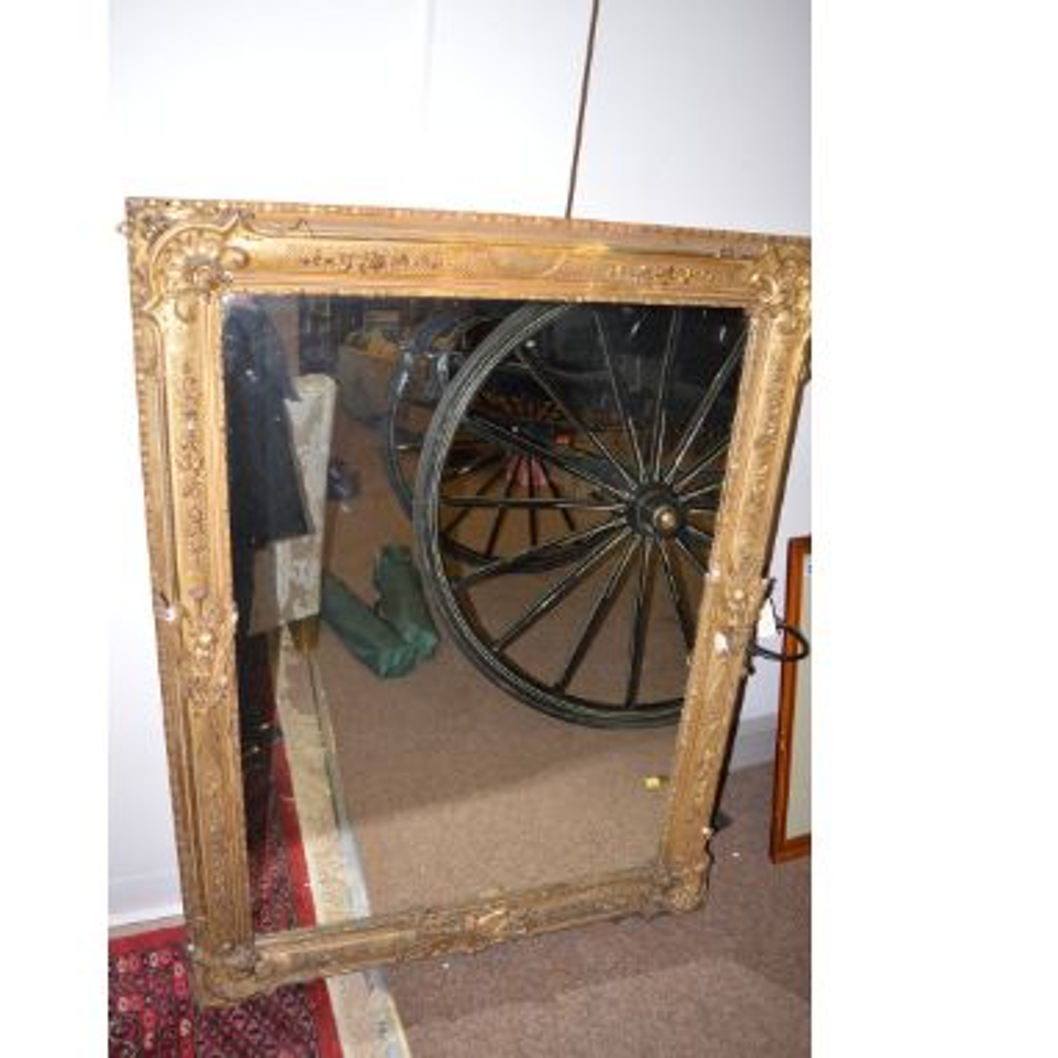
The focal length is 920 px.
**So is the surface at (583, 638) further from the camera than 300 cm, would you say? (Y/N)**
N

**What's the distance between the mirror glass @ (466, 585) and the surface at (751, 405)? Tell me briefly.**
approx 52 cm

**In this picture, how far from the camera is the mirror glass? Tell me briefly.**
Estimated at 146 cm.

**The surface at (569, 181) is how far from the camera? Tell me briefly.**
Close to 135 cm.

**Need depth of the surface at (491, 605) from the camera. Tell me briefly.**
149 cm.

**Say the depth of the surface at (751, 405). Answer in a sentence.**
Its depth is about 143 cm.

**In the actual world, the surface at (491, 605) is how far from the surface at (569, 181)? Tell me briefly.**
Around 66 cm.

